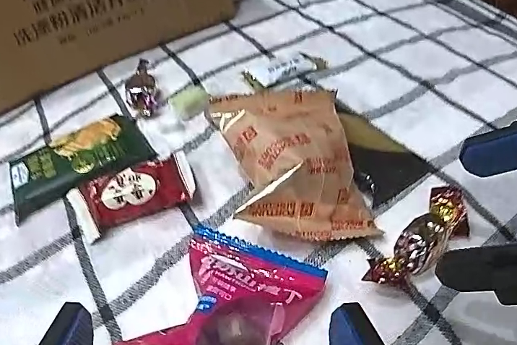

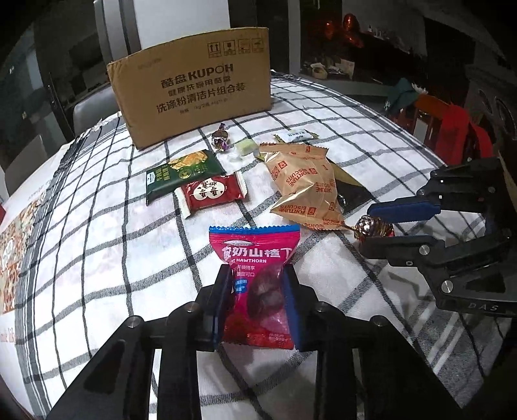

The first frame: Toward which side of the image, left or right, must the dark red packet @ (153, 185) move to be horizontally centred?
Right
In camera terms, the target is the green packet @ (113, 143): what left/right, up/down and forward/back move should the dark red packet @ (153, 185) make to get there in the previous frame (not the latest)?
Left 0.030 m, up 0.026 m and forward 0.043 m
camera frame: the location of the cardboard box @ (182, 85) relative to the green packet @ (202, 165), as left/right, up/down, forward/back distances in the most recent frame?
Left 0.044 m, up 0.126 m and forward 0.012 m
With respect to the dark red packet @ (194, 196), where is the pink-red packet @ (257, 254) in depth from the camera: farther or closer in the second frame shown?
Closer
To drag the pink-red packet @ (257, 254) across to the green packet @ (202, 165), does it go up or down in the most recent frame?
Up
